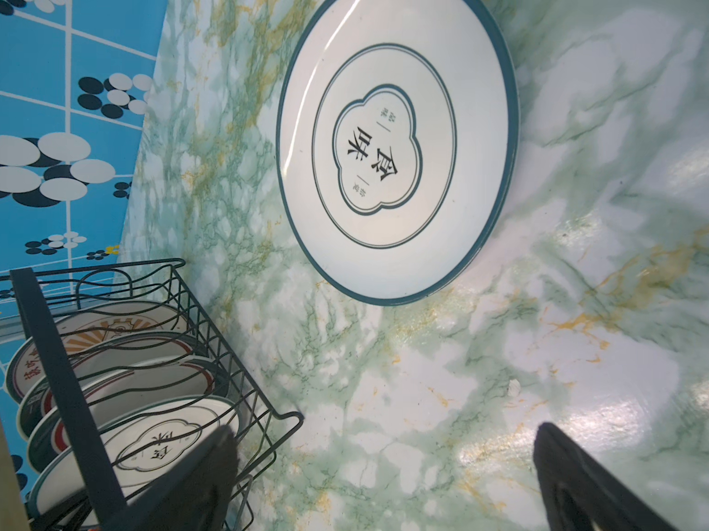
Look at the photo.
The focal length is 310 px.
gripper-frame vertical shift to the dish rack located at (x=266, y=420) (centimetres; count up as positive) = -23.4
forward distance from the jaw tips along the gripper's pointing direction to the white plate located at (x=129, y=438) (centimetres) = 11.5
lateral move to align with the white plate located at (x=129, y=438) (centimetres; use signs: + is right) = -22.0
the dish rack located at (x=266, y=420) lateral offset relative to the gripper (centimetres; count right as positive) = -13.9
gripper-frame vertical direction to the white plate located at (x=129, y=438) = down
